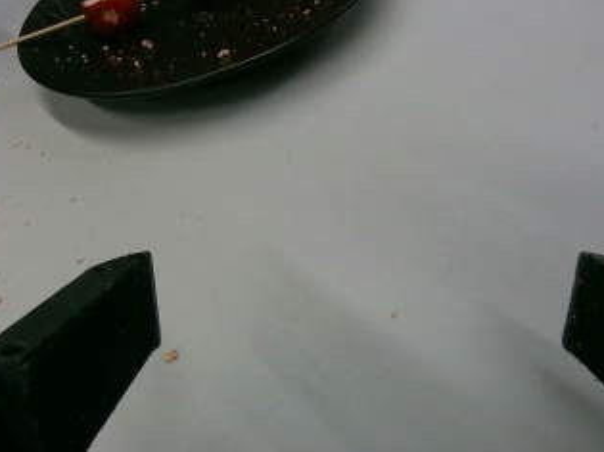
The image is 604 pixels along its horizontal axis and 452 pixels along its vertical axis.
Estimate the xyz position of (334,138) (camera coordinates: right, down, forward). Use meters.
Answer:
(0.013, -0.036, 0.170)

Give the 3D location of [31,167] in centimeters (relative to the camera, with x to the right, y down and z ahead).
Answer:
(-12.8, -2.8, 20.3)

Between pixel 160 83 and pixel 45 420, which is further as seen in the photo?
pixel 160 83

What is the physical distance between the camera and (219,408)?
0.385 feet

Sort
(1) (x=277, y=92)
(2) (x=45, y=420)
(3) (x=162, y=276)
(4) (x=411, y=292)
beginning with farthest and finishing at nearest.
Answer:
(1) (x=277, y=92) > (3) (x=162, y=276) > (4) (x=411, y=292) > (2) (x=45, y=420)

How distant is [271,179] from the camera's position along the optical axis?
0.539 ft

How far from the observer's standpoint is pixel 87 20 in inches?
9.07

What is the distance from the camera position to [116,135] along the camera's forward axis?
20.4cm

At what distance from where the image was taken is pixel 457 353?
111 mm

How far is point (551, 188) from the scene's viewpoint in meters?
0.134

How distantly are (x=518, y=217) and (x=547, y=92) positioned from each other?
6.3 centimetres

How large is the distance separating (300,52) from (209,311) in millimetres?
141

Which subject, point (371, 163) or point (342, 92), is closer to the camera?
point (371, 163)

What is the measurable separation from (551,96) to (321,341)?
0.426 ft

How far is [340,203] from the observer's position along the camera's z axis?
0.491 feet

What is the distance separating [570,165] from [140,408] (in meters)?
0.157

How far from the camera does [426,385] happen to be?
4.26 inches

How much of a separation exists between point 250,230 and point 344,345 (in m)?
0.055

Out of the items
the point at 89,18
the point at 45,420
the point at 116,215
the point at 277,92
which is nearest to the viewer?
the point at 45,420

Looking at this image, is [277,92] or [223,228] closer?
[223,228]

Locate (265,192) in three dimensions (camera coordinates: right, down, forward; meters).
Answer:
(-0.014, -0.013, 0.161)

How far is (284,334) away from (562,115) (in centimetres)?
12.9

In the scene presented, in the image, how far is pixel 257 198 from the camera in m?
0.160
